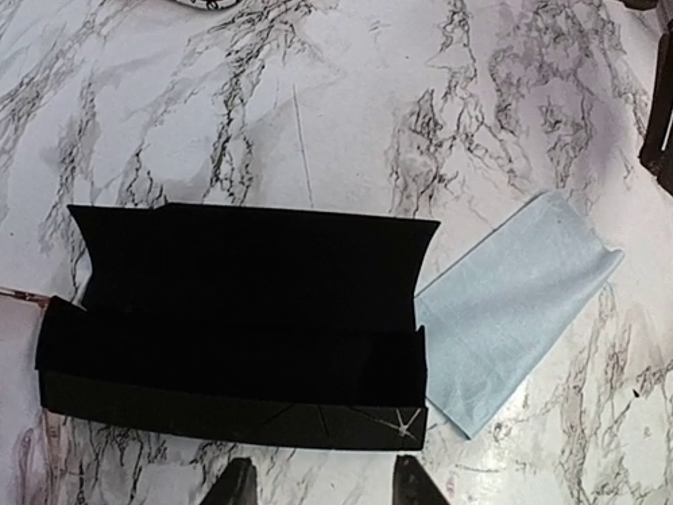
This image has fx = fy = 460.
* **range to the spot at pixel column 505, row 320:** 217 millimeters
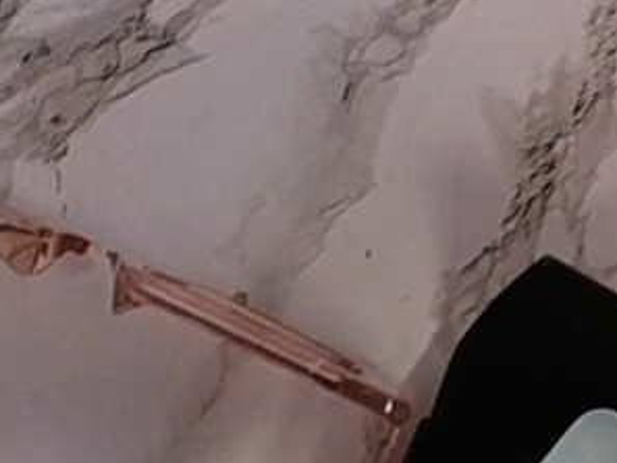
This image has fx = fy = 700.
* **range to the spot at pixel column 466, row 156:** 182 millimeters
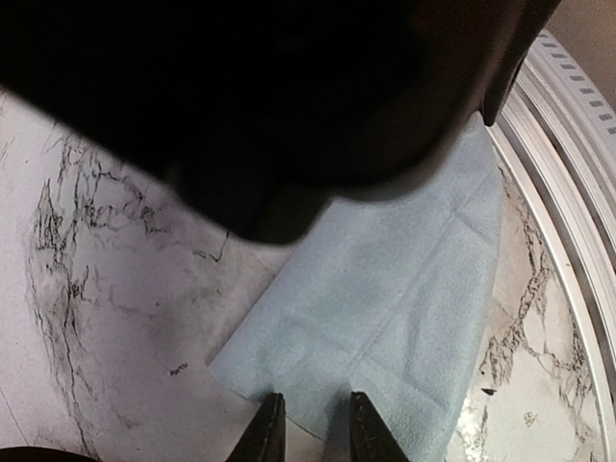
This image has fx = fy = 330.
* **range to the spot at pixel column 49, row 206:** 123 millimeters
